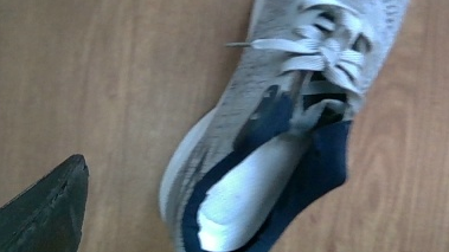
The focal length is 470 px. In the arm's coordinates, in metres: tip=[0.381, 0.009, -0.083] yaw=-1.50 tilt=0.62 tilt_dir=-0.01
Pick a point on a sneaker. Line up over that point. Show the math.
Sneaker: at (299, 85)
Spot straight below the gripper: (245, 138)
Gap right in the picture: about 0.028 m
Gap up in the picture: about 0.026 m
Picture right, in the arm's axes = (cos(yaw), sin(yaw)) = (cos(-1.50), sin(-1.50)) = (0.071, -0.997)
Picture up, in the arm's axes = (-sin(yaw), cos(yaw)) = (0.997, 0.071)
Move = gap right * picture right + gap up * picture up = 0.028 * (0.071, -0.997) + 0.026 * (0.997, 0.071) = (0.028, -0.026) m
New position = tip + move = (0.381, 0.009) + (0.028, -0.026) = (0.409, -0.017) m
Length of the move = sqrt(0.028^2 + (-0.026)^2) = 0.038 m
Lined up before the move (within 0.02 m)? 0.038 >= 0.02, so no
